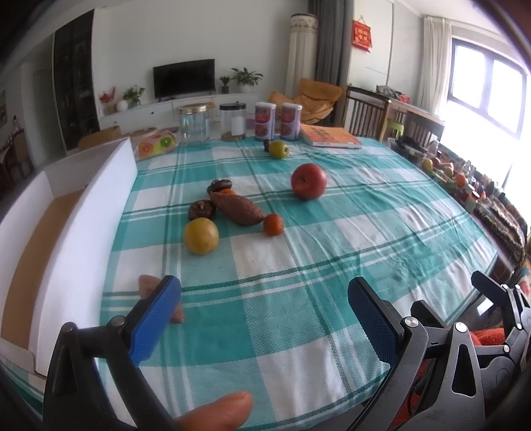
<question>Of the two objects the yellow round fruit near (201, 235) and the red apple near (308, 178), which is shorter lengthwise in real life?</question>
<answer>yellow round fruit</answer>
<question>Would a person carrying the red apple near (308, 178) over to the yellow round fruit near (201, 235) have to move it toward the right or the left side of the photo?</question>
<answer>left</answer>
<question>Judging by the image, which way, down or up, should the green apple near (279, 150) go to reach the yellow round fruit near (201, 235)?</question>
<answer>down</answer>
<question>Hey, can you tell me if the brown sweet potato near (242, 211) is narrower than 0.8 inches?</question>
<answer>no</answer>
<question>is the green apple near (279, 150) closer to the camera than the yellow round fruit near (201, 235) or farther? one word please</question>
<answer>farther</answer>
<question>Against the green apple near (279, 150) as a reference, what is the depth of the brown sweet potato relative to the camera? Answer farther or closer.</question>
<answer>closer</answer>
